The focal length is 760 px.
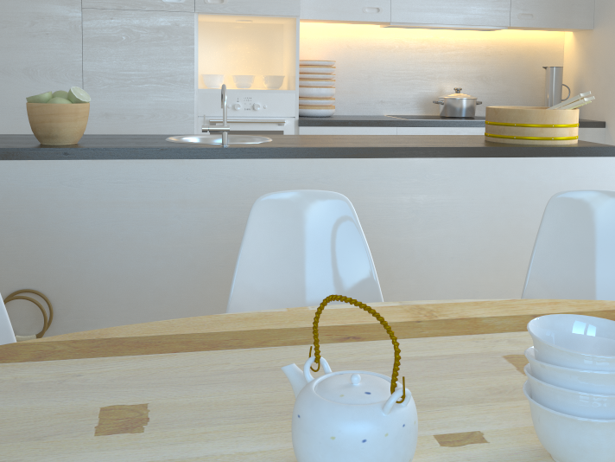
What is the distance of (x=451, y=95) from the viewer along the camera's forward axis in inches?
195

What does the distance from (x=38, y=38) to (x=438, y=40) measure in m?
2.55

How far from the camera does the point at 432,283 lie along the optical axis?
285 cm

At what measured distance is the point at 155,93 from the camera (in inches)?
169

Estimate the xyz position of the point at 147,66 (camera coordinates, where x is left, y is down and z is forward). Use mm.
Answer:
(894, -918, 4252)

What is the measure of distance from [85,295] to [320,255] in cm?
102

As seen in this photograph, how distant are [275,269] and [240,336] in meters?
0.57

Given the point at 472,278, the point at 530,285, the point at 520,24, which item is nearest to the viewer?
the point at 530,285

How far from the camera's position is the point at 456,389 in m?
1.17

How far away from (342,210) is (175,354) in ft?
2.61

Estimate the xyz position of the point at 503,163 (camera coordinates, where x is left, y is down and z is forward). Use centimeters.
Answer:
(-73, -25, 281)

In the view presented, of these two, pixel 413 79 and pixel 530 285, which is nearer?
pixel 530 285

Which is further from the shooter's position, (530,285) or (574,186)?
(574,186)

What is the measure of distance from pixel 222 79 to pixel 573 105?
2.36 meters

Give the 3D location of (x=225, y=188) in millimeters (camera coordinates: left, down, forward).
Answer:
(283, -148, 2651)

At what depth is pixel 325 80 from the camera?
475 centimetres

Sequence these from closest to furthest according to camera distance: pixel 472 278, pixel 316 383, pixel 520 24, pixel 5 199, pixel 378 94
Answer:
pixel 316 383 → pixel 5 199 → pixel 472 278 → pixel 520 24 → pixel 378 94

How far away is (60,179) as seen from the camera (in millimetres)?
2556

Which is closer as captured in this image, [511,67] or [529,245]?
[529,245]

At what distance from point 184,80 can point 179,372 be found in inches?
129

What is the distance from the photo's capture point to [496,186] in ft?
9.25

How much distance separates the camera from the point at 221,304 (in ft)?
8.96

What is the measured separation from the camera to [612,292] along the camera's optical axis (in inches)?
80.5
